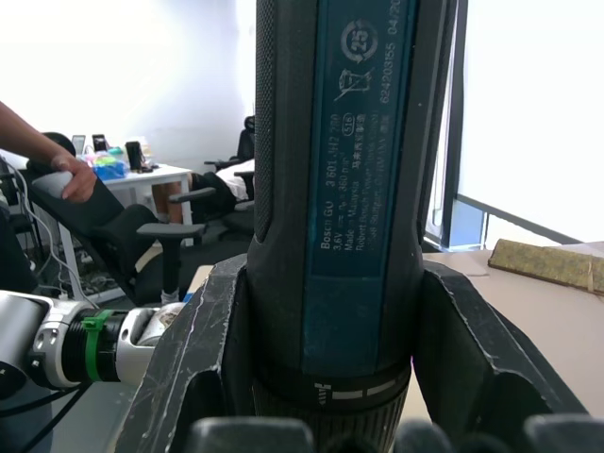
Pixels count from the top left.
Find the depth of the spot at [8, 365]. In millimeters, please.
approximately 269 mm
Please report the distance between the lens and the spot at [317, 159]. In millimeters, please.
approximately 62 mm
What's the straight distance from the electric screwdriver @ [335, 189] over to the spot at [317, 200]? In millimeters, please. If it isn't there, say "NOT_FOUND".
approximately 4 mm
